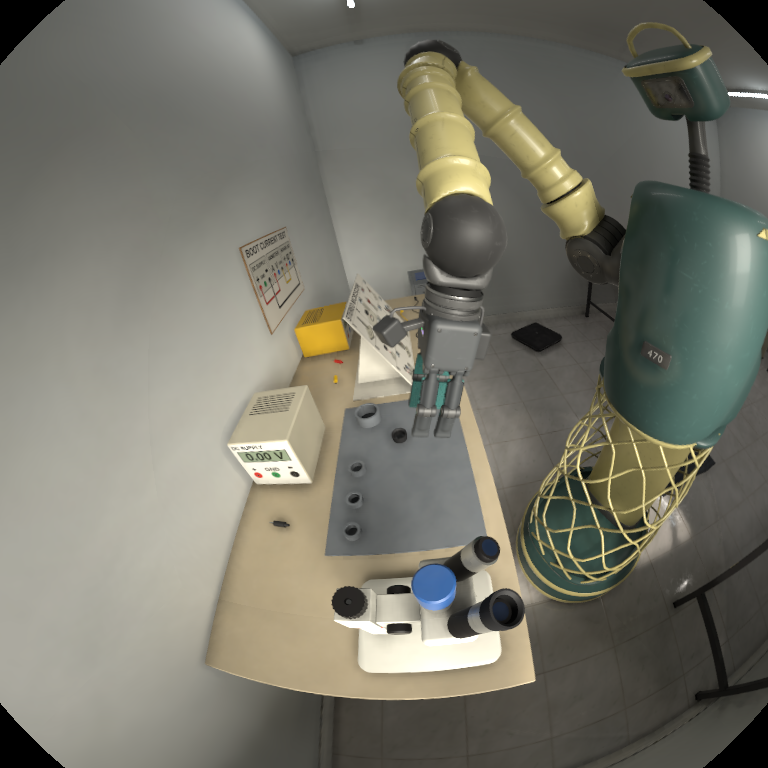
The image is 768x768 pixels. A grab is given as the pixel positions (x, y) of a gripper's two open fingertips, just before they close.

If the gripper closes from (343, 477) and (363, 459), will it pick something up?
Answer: Yes

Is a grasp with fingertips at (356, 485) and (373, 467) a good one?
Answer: No

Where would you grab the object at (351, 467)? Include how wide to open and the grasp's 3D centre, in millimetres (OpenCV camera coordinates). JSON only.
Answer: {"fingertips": [[345, 475], [370, 464]], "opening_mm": 63, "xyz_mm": [-60, 198, 668]}

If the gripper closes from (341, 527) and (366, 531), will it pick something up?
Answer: Yes

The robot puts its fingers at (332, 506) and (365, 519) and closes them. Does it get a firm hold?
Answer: No

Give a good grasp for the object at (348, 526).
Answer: [[339, 540], [366, 524]]

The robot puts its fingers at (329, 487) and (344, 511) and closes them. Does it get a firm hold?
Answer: No

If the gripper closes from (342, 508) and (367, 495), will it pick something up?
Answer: Yes

